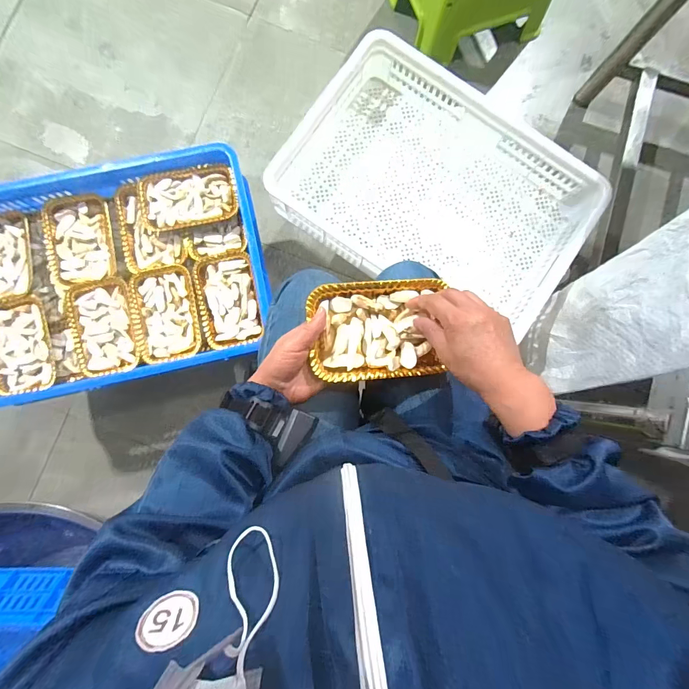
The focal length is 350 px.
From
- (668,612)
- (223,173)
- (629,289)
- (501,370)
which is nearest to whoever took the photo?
(668,612)

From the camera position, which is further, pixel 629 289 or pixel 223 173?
pixel 223 173

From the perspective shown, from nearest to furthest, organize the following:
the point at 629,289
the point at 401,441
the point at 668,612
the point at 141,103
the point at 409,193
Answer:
the point at 668,612, the point at 401,441, the point at 629,289, the point at 409,193, the point at 141,103

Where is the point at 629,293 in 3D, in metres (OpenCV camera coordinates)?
(0.437, -0.078, 0.538)

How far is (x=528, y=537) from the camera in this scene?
0.739 feet

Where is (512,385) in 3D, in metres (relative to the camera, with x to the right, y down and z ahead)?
(0.163, 0.040, 0.341)

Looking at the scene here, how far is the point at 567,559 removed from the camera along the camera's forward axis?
20.7 cm

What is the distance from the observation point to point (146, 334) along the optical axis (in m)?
0.681

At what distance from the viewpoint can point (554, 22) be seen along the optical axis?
39.19 inches

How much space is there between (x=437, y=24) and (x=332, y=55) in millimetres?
271

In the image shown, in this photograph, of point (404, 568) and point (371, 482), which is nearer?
point (404, 568)

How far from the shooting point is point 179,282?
68.7 centimetres

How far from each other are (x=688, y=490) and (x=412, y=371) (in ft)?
3.792

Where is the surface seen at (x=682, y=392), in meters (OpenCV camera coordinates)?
(0.419, 0.060, 0.433)

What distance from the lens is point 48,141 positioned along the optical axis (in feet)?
2.930

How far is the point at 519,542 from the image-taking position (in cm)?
22.1

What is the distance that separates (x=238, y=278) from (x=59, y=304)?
35.5 centimetres

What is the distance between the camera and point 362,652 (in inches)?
6.33

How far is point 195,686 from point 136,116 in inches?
44.67

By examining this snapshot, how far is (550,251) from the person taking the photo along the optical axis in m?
0.747

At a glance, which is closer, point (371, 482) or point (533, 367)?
point (371, 482)

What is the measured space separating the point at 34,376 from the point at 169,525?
1.826ft

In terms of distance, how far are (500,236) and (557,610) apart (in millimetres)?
725
